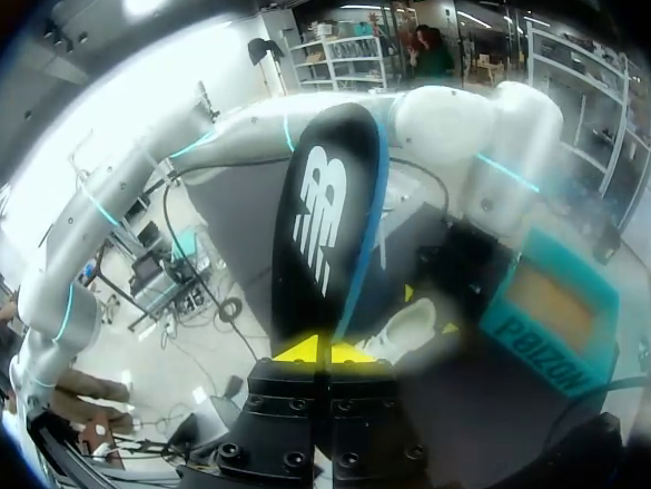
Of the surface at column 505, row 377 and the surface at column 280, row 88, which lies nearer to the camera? the surface at column 505, row 377
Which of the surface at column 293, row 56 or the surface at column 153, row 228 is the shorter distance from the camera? the surface at column 153, row 228
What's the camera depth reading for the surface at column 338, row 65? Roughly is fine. 11 feet
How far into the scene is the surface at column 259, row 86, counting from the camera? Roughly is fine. 13 feet
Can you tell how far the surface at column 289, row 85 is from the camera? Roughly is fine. 14 feet
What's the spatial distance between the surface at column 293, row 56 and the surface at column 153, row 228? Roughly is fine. 14 feet
